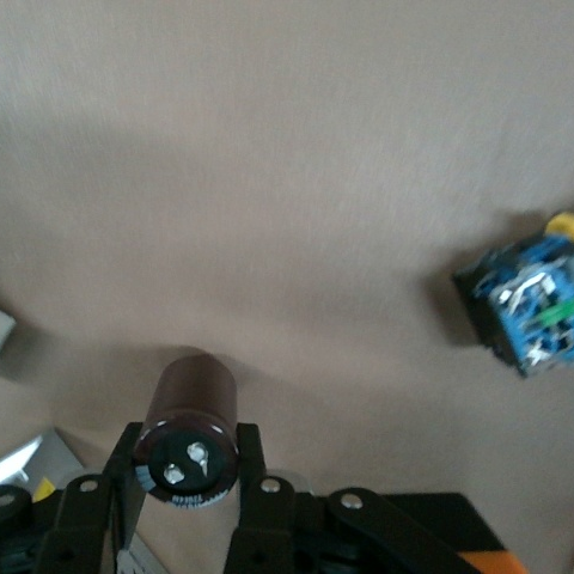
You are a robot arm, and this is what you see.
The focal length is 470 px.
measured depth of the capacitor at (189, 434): 12.6 cm
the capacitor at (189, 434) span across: 2.7 cm
